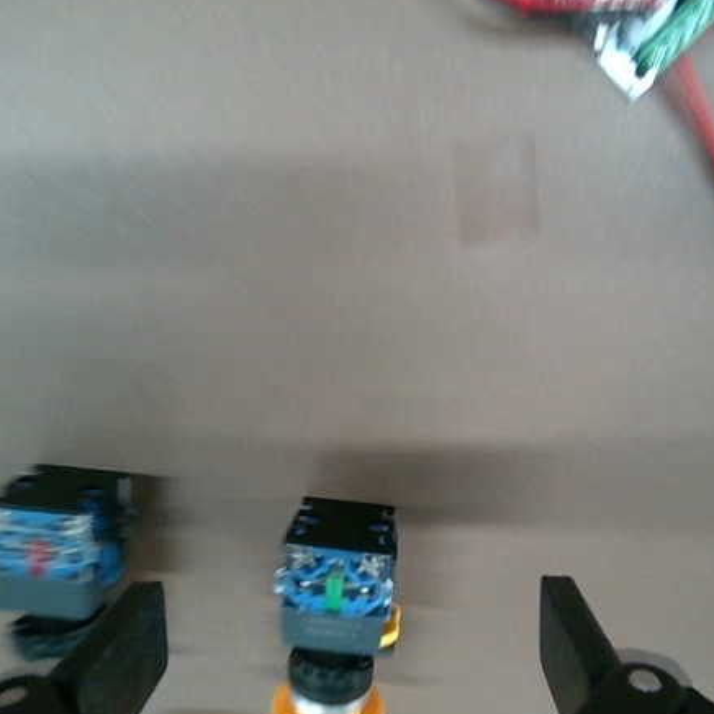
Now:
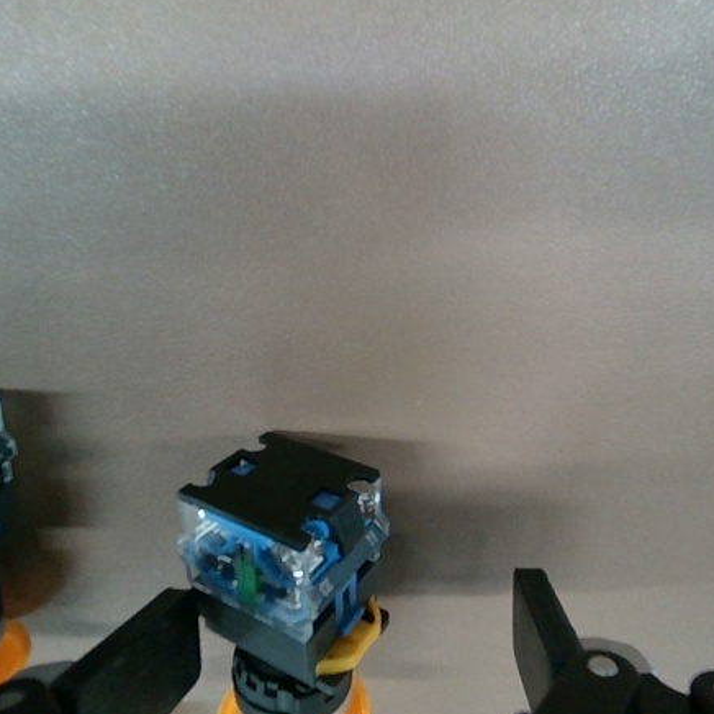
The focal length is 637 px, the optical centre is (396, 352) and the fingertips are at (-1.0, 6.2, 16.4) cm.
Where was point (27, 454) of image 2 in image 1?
[142, 518]
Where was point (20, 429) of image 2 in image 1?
[141, 501]
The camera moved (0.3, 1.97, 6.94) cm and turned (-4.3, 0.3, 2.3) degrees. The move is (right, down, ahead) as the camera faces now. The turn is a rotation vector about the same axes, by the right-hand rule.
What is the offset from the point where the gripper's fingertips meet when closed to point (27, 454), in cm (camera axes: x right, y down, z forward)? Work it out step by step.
Match in image 1: (142, 518)
Lens distortion: small
Corrected for the turn = (142, 518) rotated by (4.3, -0.3, -2.3) degrees = (148, 478)
Parallax in x = 148 - 27 = 121 px
Pixels from centre = 148 - 396 = -248 px
Depth = (focal length × move right - pixels from centre × move ahead) / parallax = (637 × 0.3 - (-248) × 6.94) / 121 = (191.1 - (-1721.12)) / 121 = 1912.22 / 121 = 15.8 cm
Right of the camera ≈ -9.3 cm
Down from the camera ≈ 2.6 cm
From the fingertips = (right, down, depth) - fingertips = (-9.3, 2.6, 15.8) - (-1.0, 6.2, 16.4) = (-8.3, -3.6, -0.6) cm
Would the fingertips close on that exact spot? no
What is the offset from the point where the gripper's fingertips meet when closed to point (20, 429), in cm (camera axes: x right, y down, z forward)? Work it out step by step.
Match in image 1: (141, 501)
Lens distortion: small
Corrected for the turn = (141, 501) rotated by (4.3, -0.3, -2.3) degrees = (146, 462)
Parallax in x = 146 - 20 = 126 px
Pixels from centre = 146 - 396 = -250 px
Depth = (focal length × move right - pixels from centre × move ahead) / parallax = (637 × 0.3 - (-250) × 6.94) / 126 = (191.1 - (-1735)) / 126 = 1926.1 / 126 = 15.3 cm
Right of the camera = (x - centre x) × depth / focal length = (20 - 396) × 15.3 / 637 = -9.0 cm
Down from the camera = (y - centre y) × depth / focal length = (429 - 352) × 15.3 / 637 = 1.8 cm
From the fingertips = (right, down, depth) - fingertips = (-9.0, 1.8, 15.3) - (-1.0, 6.2, 16.4) = (-8.0, -4.4, -1.1) cm
Would the fingertips close on that exact spot? no
